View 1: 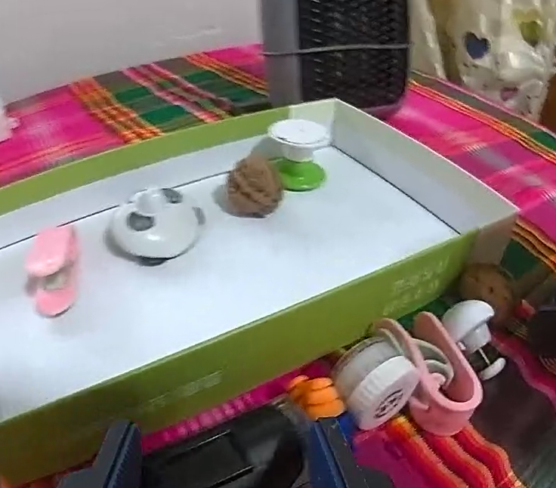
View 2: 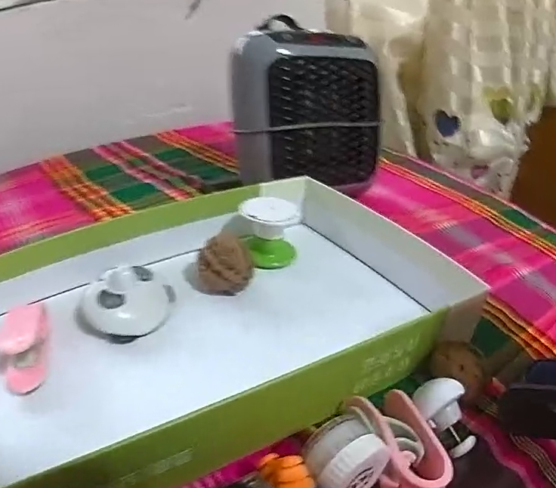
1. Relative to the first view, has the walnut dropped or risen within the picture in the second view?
dropped
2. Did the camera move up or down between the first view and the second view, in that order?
up
